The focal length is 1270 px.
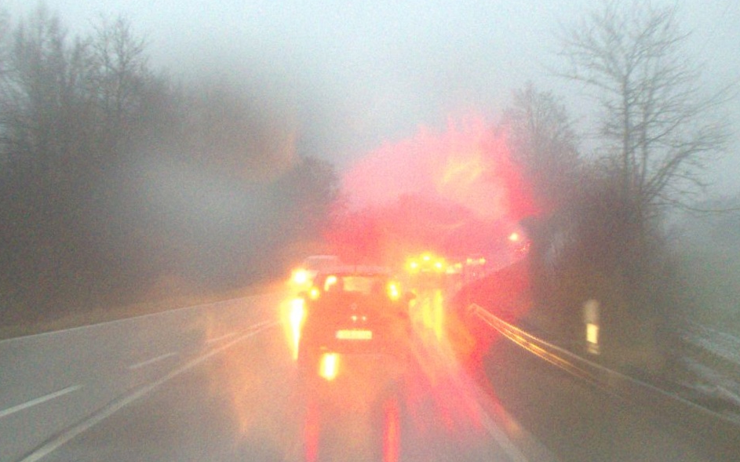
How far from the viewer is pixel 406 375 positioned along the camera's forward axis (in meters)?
17.2

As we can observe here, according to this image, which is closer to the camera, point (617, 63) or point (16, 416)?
point (16, 416)

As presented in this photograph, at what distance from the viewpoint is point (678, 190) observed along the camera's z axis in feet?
95.2

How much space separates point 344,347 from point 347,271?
1.05 m

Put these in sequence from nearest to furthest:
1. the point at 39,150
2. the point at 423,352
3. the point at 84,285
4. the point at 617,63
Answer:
the point at 423,352
the point at 617,63
the point at 84,285
the point at 39,150

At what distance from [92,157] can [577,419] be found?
130 ft

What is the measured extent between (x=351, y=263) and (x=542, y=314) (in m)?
4.59

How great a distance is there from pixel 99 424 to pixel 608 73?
68.7 feet

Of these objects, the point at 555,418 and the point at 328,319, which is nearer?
the point at 555,418

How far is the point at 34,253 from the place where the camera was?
39.9 meters

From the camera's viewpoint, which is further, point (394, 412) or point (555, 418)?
point (394, 412)

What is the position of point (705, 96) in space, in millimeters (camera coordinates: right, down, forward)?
(7472, -2845, 28299)

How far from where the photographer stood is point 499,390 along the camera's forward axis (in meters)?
15.0

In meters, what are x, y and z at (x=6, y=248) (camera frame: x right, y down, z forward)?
(-9.92, 0.46, 34.56)

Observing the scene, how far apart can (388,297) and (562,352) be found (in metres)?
4.46

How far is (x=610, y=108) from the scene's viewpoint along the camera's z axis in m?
30.3

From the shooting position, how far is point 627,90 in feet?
99.3

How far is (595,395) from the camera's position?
13297 millimetres

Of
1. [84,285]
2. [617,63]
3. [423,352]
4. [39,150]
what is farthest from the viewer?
[39,150]

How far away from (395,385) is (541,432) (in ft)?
17.6

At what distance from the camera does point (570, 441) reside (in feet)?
35.8

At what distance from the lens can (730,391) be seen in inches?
366

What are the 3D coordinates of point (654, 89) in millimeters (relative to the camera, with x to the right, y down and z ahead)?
(6402, -3036, 28663)
